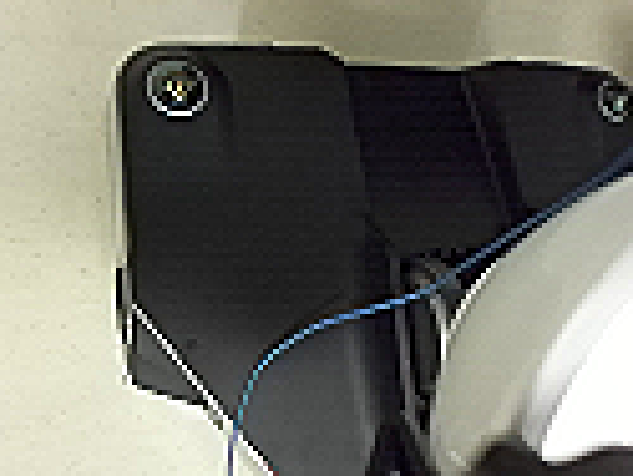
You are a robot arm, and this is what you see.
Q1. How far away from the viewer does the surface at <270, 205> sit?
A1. Around 17 in

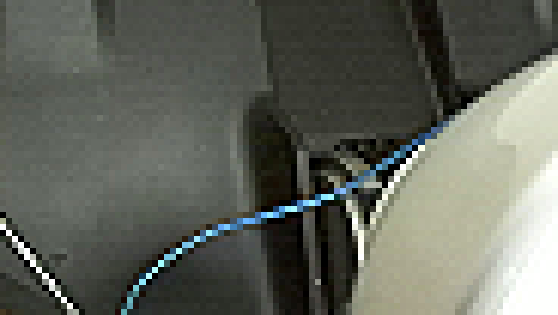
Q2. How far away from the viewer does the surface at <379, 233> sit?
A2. Around 7 in

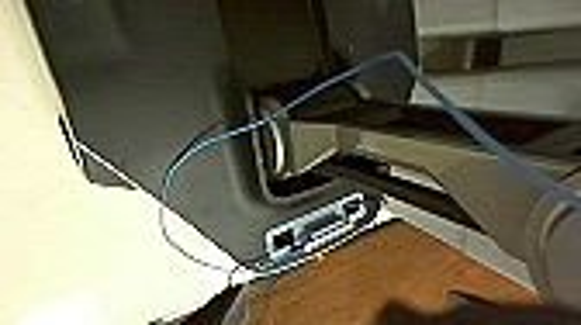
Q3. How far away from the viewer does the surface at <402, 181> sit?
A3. Around 13 in

